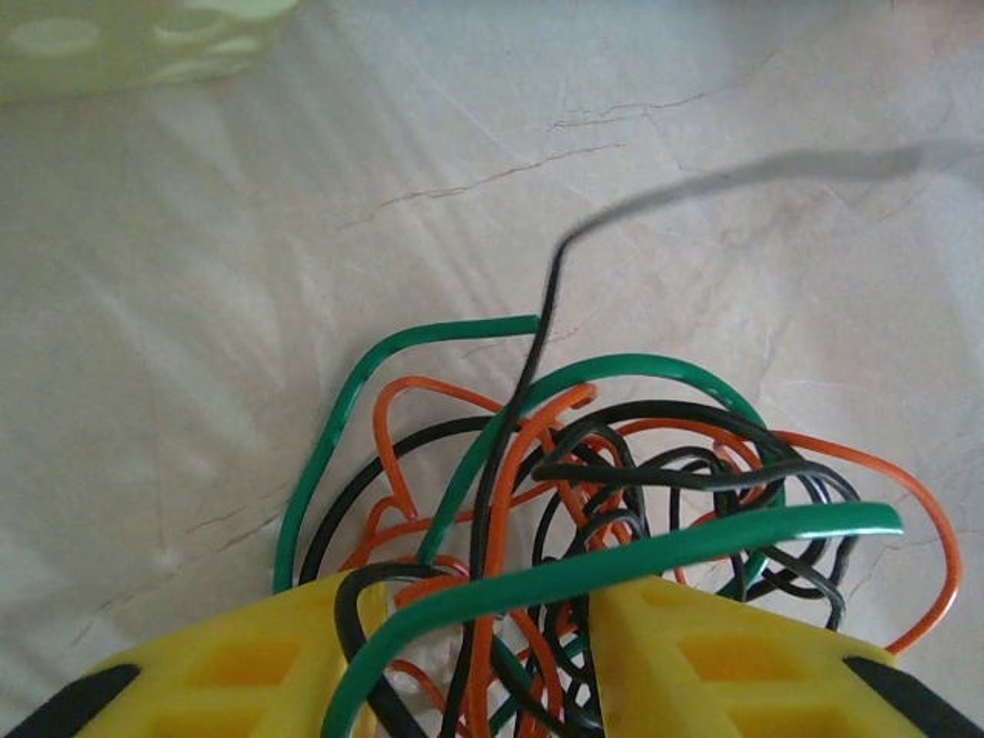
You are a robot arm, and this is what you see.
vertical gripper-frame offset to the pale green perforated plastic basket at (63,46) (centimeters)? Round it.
Up by 8 centimetres.

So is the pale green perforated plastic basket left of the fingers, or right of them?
Left.

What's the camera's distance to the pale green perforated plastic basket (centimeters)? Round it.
About 7 centimetres.

